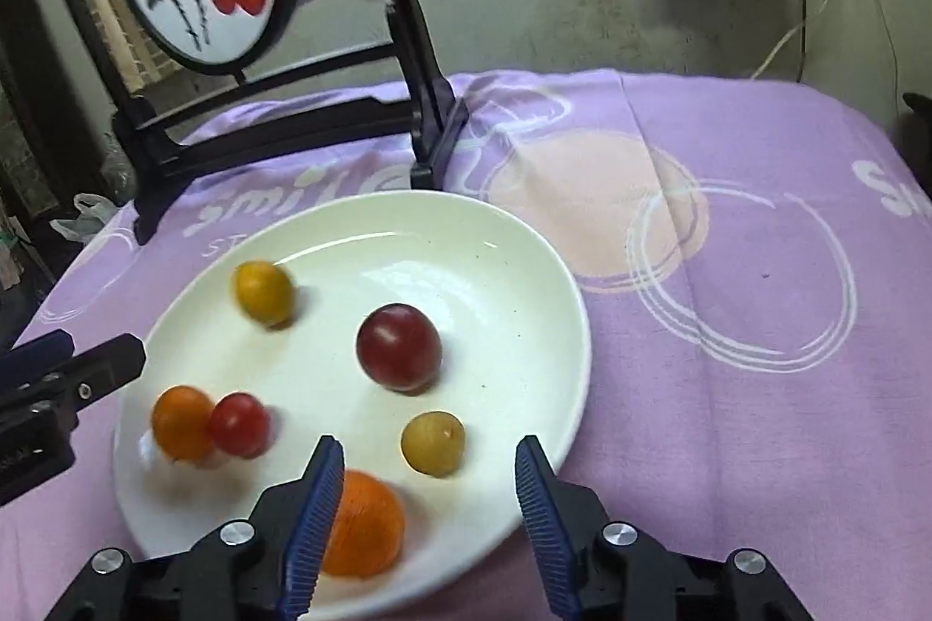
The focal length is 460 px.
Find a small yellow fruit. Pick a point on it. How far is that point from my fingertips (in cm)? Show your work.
Where the fingertips would meet: pixel (434, 457), depth ~ 12.9 cm
Small yellow fruit: pixel (433, 444), depth ~ 17.2 cm
Ahead = object depth - fingertip depth = 17.2 - 12.9 = 4.3 cm
Right of the fingertips ~ 0.0 cm
Down from the fingertips ~ 0.7 cm
Total distance = sqrt(ahead**2 + right**2 + down**2) = sqrt(4.3**2 + 0.0**2 + 0.7**2) = 4.4 cm
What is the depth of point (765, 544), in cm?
12.8
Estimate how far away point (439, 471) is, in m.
0.175
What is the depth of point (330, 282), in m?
0.281
